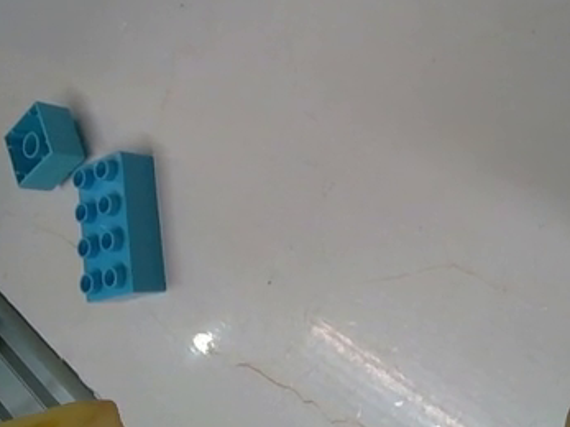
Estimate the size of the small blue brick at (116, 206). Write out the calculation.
Real size ≈ 6.2 cm
Endpoints: (112, 155), (124, 296)
Apparent size = sqrt((124 - 112)^2 + (296 - 155)^2) = 142 px
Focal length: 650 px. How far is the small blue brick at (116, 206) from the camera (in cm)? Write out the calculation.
Depth = focal length * real size / apparent size = 650 * 6.2 / 142 = 28.4 cm
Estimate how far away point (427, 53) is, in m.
0.229
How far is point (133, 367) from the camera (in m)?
0.297
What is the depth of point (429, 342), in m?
0.219
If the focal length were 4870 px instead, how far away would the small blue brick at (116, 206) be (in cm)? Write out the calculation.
Depth = focal length * real size / apparent size = 4870 * 6.2 / 142 = 212.6 cm
